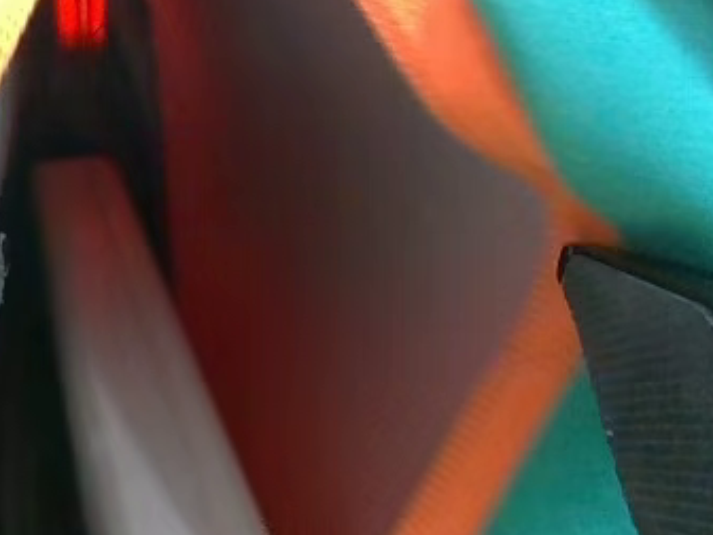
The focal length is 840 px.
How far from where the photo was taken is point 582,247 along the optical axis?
0.343 ft

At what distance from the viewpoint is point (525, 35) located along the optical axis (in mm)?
95

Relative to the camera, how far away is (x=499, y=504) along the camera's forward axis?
0.111m

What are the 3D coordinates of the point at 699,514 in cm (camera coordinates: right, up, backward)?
(3.0, -2.2, -8.1)

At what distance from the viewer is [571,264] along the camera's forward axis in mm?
105

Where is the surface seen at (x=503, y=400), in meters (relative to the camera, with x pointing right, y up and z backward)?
(0.018, -0.017, -0.112)

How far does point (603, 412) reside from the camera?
10.0cm

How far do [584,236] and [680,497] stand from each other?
34 millimetres

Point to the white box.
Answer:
[164, 449]

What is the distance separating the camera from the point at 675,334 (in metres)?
0.084

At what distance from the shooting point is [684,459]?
83 millimetres

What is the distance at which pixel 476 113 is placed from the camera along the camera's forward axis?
10.3 centimetres
